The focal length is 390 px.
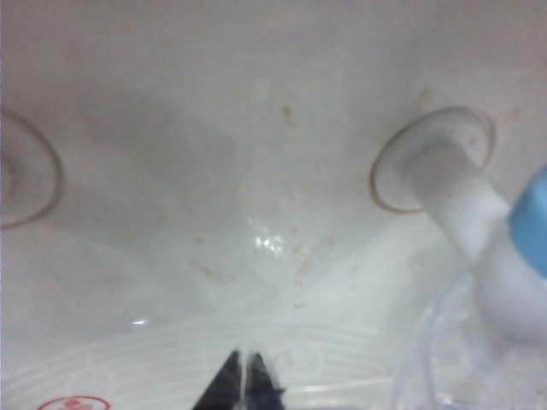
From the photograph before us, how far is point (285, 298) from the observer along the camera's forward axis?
0.131m

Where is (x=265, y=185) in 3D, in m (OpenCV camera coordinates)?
(-0.004, -0.005, 0.095)

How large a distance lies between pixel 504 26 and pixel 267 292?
0.310ft

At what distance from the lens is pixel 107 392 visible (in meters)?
0.144

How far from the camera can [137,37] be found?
0.217ft

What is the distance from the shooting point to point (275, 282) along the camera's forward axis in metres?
0.123

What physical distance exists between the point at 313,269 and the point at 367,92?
6.0cm

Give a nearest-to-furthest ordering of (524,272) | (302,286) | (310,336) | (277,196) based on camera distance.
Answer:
1. (524,272)
2. (277,196)
3. (302,286)
4. (310,336)

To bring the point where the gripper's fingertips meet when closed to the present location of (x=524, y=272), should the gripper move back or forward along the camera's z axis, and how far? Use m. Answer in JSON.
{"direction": "back", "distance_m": 0.033}

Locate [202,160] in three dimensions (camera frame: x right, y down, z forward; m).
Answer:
(-0.017, -0.010, 0.085)

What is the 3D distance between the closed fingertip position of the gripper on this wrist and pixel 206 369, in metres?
0.062

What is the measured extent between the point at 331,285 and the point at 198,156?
0.229ft

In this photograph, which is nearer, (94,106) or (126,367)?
(94,106)

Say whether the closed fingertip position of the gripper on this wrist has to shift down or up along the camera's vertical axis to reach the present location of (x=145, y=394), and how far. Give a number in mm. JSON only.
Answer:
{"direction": "down", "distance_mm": 35}

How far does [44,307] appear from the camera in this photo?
0.106 meters

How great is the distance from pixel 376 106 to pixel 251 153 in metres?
0.030

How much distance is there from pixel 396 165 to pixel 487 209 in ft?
0.082

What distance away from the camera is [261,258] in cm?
11.4

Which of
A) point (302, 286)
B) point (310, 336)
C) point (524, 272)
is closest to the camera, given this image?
point (524, 272)

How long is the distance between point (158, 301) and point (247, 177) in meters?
0.051

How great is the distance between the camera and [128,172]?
0.083 m

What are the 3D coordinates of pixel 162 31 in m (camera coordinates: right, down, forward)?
(-0.020, -0.030, 0.066)

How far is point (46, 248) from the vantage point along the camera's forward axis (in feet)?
0.302

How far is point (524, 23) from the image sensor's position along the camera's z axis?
81mm

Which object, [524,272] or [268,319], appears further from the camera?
[268,319]

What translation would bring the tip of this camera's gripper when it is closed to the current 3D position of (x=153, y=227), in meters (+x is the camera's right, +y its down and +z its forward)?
(-0.022, -0.033, 0.001)

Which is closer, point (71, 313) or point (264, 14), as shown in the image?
point (264, 14)
